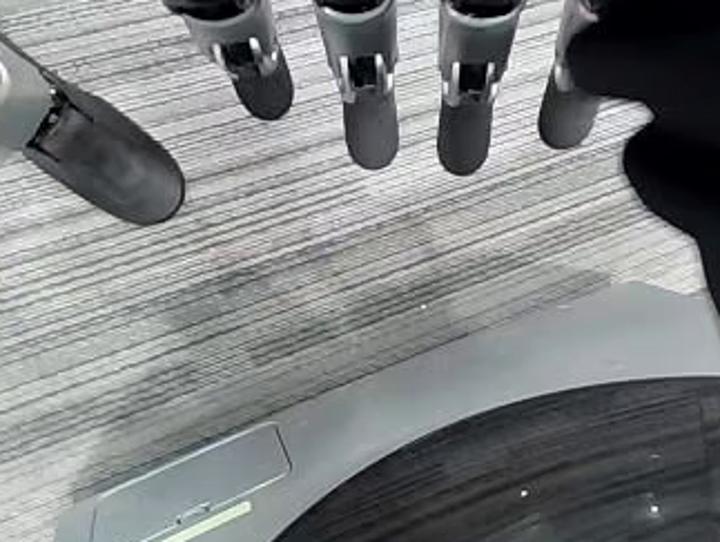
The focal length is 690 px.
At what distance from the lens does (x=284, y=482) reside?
0.477 m

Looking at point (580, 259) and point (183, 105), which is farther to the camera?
point (580, 259)

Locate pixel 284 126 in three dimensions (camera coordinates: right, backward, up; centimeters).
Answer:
(-5.7, -54.6, 11.2)

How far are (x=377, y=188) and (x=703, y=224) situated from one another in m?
0.516

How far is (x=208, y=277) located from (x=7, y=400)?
0.538 ft

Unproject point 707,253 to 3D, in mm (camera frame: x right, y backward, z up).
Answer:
(34, -65, 2)

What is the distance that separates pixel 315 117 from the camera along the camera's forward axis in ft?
1.803

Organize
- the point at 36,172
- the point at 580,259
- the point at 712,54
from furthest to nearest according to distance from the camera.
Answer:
the point at 580,259 > the point at 36,172 > the point at 712,54

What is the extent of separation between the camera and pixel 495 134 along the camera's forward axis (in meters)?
0.586

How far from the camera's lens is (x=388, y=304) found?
0.595m

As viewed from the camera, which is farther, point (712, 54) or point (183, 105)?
point (183, 105)

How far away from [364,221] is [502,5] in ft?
1.455

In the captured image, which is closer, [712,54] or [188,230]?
[712,54]

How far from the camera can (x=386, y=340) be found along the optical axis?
0.600m

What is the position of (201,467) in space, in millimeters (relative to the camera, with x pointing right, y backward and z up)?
(-115, -536, -144)

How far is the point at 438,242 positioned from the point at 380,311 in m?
0.077

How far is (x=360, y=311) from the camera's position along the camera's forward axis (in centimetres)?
59.0

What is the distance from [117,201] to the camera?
51.8 centimetres

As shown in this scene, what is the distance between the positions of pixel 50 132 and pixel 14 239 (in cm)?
8.9

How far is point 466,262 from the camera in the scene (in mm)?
604

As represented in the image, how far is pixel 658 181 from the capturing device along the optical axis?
0.066 metres

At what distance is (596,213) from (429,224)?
16.3 centimetres

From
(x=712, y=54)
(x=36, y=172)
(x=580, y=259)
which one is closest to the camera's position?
(x=712, y=54)
